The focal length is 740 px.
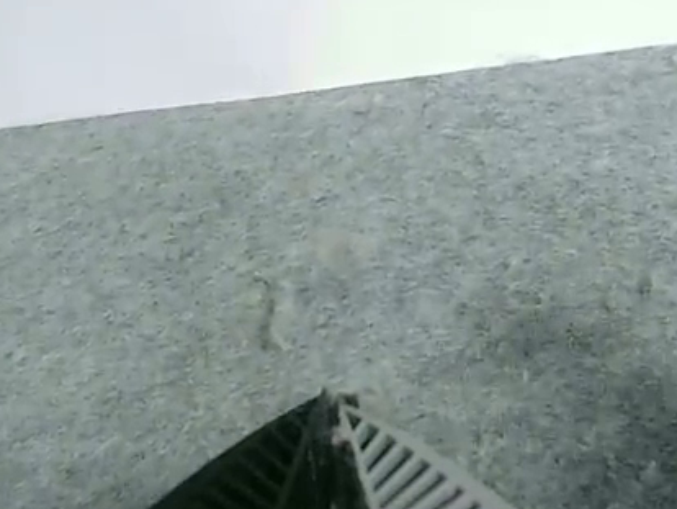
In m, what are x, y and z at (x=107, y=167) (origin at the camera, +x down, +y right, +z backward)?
(-0.050, -0.135, -0.442)

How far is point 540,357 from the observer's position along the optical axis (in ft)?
0.86

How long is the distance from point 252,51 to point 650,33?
0.768 ft

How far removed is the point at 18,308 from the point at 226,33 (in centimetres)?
20.7

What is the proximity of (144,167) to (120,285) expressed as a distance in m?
0.11

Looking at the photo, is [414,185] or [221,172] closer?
[414,185]

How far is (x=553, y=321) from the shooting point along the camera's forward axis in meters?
0.28

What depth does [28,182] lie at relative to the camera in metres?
0.45

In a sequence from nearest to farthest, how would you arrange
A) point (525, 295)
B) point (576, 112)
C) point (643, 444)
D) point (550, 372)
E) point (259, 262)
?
1. point (643, 444)
2. point (550, 372)
3. point (525, 295)
4. point (259, 262)
5. point (576, 112)

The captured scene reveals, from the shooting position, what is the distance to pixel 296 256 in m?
0.34

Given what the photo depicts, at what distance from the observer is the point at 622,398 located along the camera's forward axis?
24.0 centimetres

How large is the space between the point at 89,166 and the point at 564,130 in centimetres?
27.3

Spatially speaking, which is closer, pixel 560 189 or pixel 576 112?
pixel 560 189

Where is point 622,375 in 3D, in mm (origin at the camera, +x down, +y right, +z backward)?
(42, 98, -248)

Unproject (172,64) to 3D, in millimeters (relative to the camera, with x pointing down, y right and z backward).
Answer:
(-118, -103, -473)

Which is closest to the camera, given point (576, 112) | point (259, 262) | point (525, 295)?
point (525, 295)

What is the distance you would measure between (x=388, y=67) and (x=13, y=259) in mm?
238

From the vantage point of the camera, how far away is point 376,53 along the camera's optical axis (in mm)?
451

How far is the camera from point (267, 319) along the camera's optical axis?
0.31m

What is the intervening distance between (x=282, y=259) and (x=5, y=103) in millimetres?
273

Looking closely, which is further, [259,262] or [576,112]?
[576,112]

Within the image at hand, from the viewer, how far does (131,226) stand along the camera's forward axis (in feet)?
1.27

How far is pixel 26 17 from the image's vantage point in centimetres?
46.4
